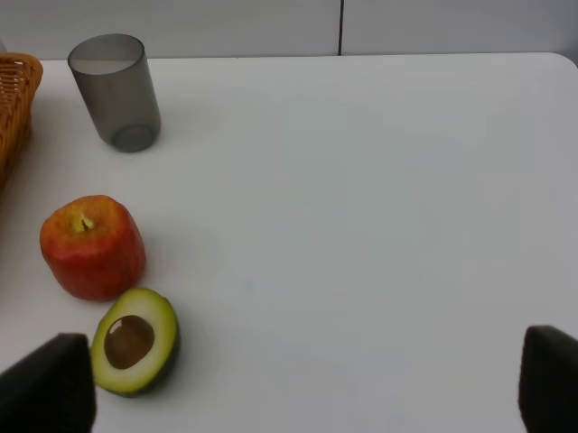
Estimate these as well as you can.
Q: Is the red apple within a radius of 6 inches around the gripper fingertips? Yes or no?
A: No.
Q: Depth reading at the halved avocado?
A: Roughly 14.5 inches.
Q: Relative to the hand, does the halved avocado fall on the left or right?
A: That's left.
